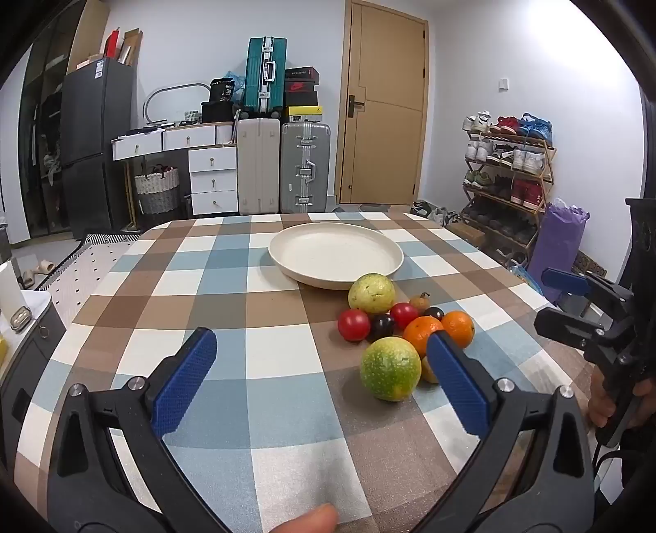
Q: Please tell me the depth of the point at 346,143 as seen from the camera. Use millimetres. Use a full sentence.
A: From the viewpoint of this photo, the point at 346,143 is 2164 mm away.
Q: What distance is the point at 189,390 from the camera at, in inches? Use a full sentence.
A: Measured from the camera, the point at 189,390 is 3 in away.
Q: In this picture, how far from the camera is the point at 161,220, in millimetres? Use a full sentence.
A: Relative to the camera, the point at 161,220 sits at a depth of 1576 mm.
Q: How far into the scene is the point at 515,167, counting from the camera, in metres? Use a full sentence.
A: Seen from the camera, the point at 515,167 lies at a depth of 1.10 m.
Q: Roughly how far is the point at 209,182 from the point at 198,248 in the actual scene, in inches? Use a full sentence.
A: The actual distance between the point at 209,182 and the point at 198,248 is close to 56 in.
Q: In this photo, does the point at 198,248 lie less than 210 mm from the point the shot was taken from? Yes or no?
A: No
